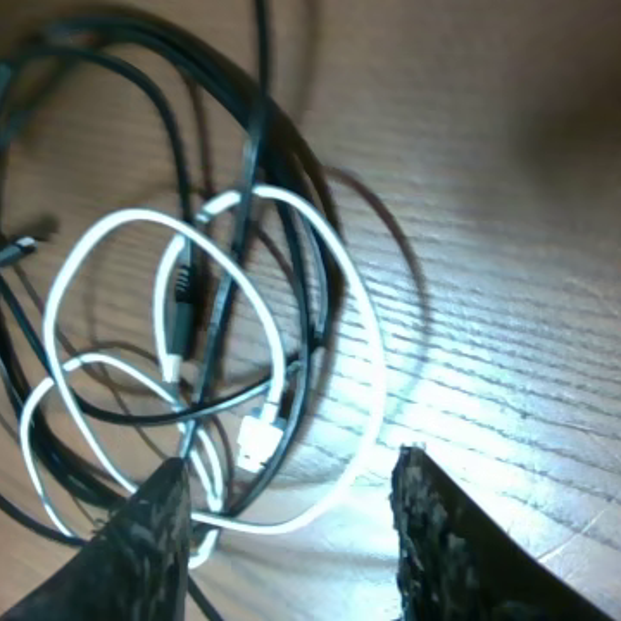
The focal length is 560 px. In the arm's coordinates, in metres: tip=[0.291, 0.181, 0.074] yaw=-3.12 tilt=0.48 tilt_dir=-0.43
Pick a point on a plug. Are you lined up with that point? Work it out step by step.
Plug: at (257, 439)
Spot straight below the gripper: (400, 368)
Offset right in the image ≈ -0.049 m
Offset up in the image ≈ -0.033 m
Image right, in the arm's axes = (cos(yaw), sin(yaw)) = (cos(-3.12), sin(-3.12)) = (-1.000, -0.022)
Image up, in the arm's axes = (-sin(yaw), cos(yaw)) = (0.022, -1.000)
Move = offset right × image right + offset up × image up = -0.049 × (-1.000, -0.022) + (-0.033) × (0.022, -1.000) = (0.048, 0.034) m
Goal = tip + move = (0.291, 0.181) + (0.048, 0.034) = (0.339, 0.215) m
Length of the move = √(0.048² + 0.034²) = 0.059 m
Lined up (within 0.02 m)? 0.059 ≥ 0.02, so no
